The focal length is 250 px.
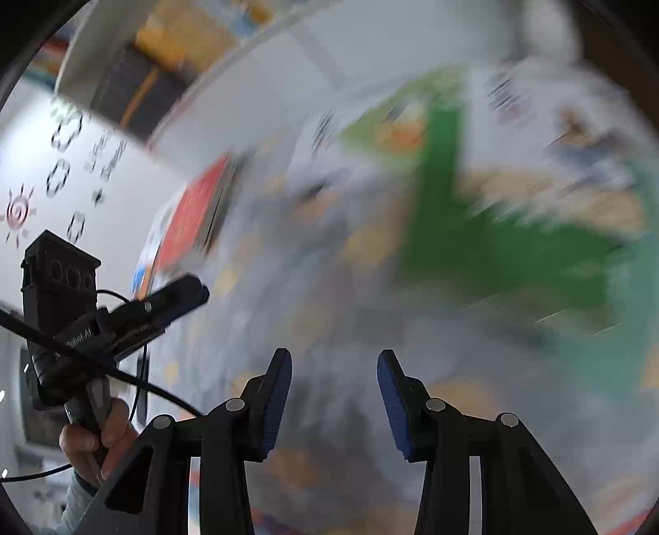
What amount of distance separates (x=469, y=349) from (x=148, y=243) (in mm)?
860

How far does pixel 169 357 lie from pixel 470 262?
15.96 inches

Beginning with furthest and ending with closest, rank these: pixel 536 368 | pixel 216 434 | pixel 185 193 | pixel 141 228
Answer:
pixel 141 228 → pixel 185 193 → pixel 536 368 → pixel 216 434

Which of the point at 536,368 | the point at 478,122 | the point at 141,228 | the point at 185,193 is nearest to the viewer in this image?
the point at 536,368

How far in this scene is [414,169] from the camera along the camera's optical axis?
0.646ft

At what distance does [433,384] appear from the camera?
0.146m

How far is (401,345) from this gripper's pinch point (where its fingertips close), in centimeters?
5.9

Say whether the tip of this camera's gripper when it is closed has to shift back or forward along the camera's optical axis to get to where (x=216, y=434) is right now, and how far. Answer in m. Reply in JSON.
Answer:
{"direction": "back", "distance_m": 0.069}

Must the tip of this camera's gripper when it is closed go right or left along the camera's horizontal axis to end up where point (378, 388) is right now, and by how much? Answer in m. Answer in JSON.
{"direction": "right", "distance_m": 0.031}

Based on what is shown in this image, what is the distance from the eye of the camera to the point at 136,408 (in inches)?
14.73

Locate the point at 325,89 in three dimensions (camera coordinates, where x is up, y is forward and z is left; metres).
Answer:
(0.368, 0.358, 0.011)

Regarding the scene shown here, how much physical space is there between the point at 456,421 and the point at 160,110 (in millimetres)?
676

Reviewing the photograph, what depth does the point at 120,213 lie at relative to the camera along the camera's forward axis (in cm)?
115.6

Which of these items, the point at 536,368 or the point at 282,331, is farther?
the point at 282,331

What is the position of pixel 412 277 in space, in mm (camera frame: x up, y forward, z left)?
(9, 175, -58)

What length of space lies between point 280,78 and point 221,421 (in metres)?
0.507

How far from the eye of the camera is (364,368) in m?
0.174

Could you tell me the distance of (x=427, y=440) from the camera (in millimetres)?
63

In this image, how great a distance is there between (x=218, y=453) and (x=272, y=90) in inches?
20.71

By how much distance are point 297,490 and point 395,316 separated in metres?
0.170

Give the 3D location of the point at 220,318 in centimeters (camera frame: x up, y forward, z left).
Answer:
(-3.3, 27.9, 13.1)

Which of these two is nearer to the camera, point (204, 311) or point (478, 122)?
point (478, 122)

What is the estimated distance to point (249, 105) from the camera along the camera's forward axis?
1.275 feet

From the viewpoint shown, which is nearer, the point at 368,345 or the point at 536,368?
the point at 536,368

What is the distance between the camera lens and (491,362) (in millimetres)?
130

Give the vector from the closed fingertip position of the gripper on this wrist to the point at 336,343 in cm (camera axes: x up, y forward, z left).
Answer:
(-0.4, 6.2, -0.3)

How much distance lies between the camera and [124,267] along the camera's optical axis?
3.969 ft
